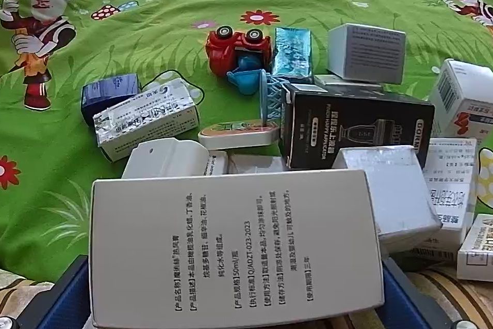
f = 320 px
Q1. Before I do anything, I need to know how wide the large beige box seen at (278, 247) is.
A1. 1.9 inches

Q2. Which is closer to where the photo was taken from, the plain grey box seen at (370, 54) or the large beige box seen at (278, 247)?
A2. the large beige box

Q3. Give an estimate of the overall length of the red toy car.
A3. 2.1 inches

